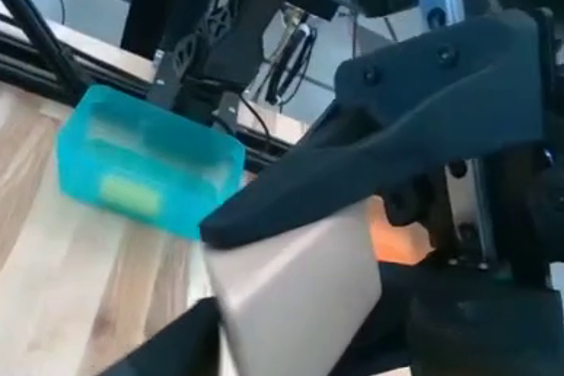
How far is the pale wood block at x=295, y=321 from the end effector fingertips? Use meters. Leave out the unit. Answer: 0.012
